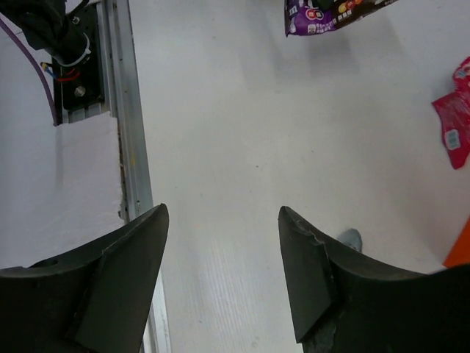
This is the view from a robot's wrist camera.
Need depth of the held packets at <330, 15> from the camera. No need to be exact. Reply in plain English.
The held packets at <330, 15> sits about 29 cm away.
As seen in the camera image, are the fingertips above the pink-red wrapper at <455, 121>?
No.
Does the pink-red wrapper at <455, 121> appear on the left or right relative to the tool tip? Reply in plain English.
That's right.
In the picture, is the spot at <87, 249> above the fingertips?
No.
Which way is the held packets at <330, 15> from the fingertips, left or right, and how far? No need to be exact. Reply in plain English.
10 cm to the right, more or less.
